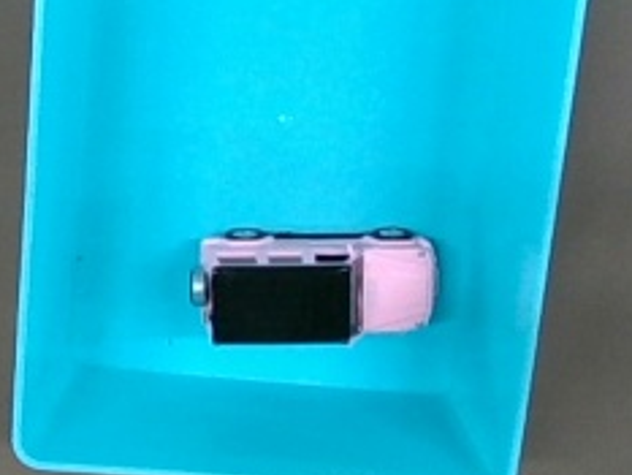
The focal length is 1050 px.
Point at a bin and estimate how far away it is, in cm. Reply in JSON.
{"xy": [291, 36], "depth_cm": 54.7}
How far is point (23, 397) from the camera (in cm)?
46.8
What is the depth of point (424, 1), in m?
0.544
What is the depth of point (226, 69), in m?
0.549
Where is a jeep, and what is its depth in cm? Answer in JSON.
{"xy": [313, 289], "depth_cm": 51.8}
